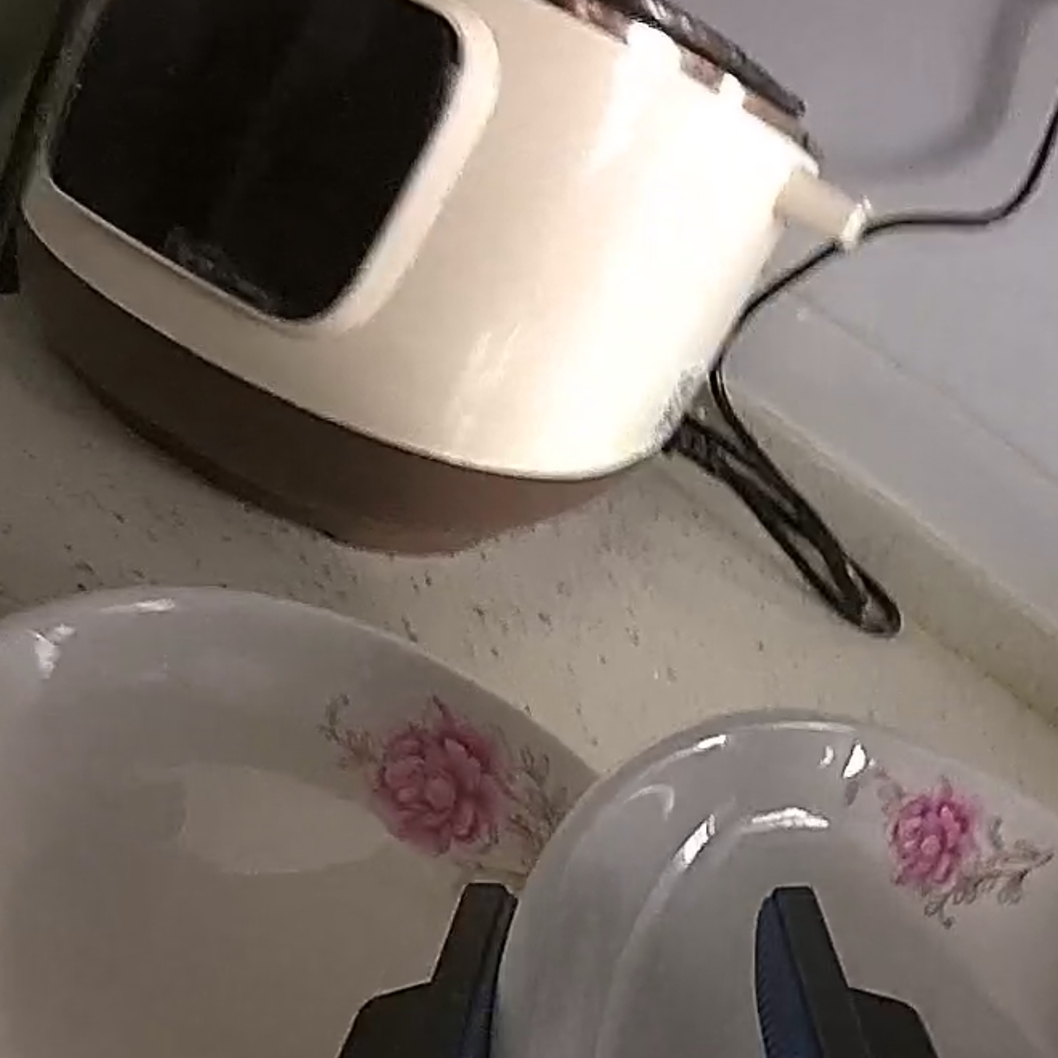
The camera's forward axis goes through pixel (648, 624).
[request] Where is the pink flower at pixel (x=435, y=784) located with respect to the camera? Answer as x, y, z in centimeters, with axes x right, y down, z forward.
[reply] (-4.1, 2.6, 19.2)
